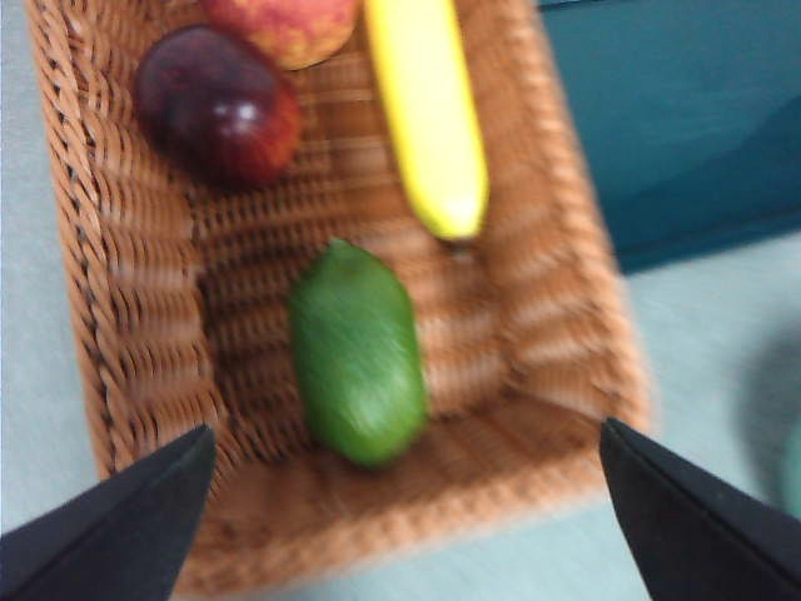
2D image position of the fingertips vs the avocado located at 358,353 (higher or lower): lower
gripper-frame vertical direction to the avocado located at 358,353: down
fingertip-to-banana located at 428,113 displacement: right: 0.3 inches, up: 2.4 inches, forward: 6.1 inches
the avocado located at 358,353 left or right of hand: left
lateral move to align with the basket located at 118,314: left: 4.1 inches
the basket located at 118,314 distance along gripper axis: 3.2 inches
